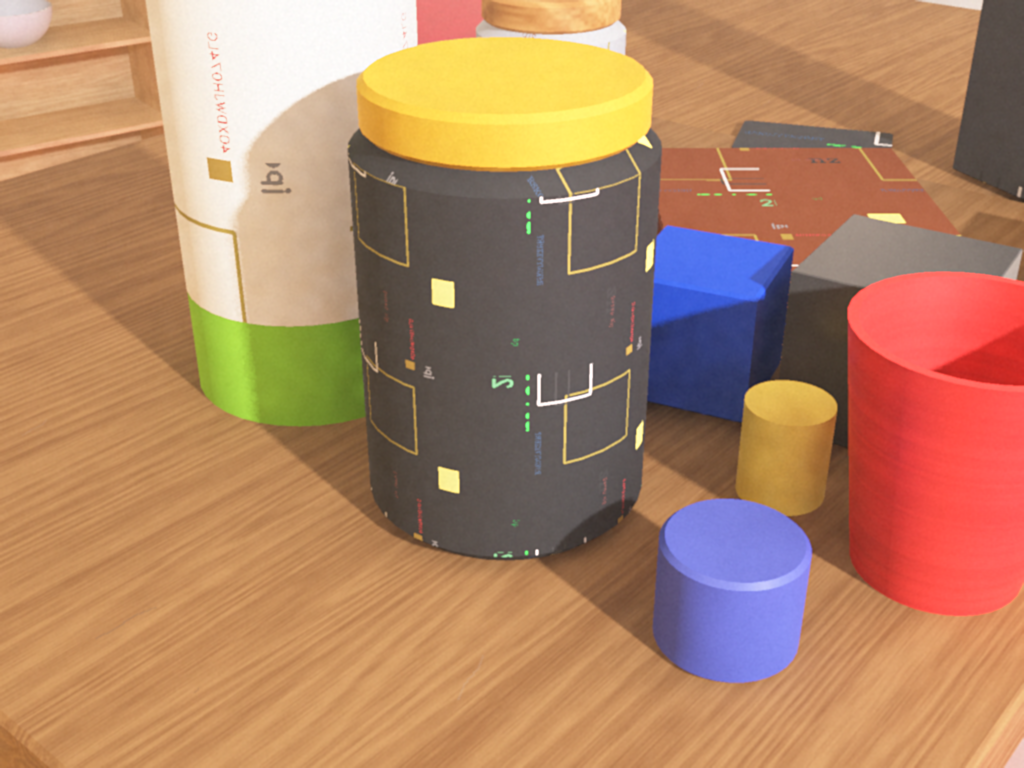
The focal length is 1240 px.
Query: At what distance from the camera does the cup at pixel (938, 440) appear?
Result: Roughly 12.6 inches from the viewpoint.
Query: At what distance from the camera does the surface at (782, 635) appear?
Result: Roughly 12.8 inches from the viewpoint.
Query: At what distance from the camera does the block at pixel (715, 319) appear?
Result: Roughly 16.7 inches from the viewpoint.
